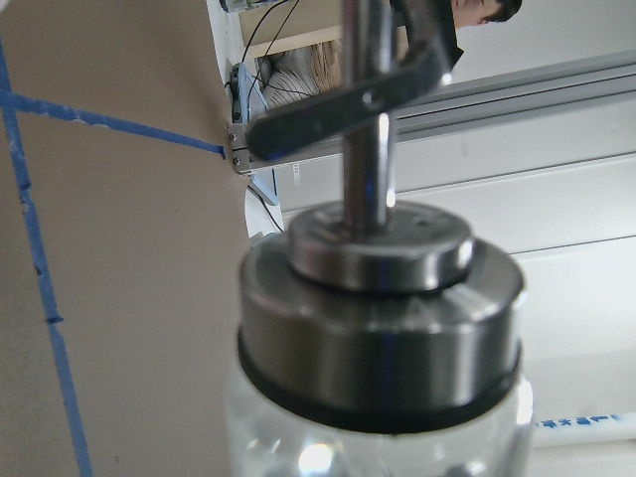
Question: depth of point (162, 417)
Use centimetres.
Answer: About 36.3 cm from the camera.

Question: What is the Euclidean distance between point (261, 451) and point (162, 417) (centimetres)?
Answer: It comes to 18.6 cm.

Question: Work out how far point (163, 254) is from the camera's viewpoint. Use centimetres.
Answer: Looks like 40.5 cm.

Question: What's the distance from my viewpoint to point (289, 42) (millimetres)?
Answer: 1251 mm.

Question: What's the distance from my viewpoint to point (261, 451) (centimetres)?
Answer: About 21.1 cm.

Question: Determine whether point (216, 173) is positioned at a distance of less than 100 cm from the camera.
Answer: Yes

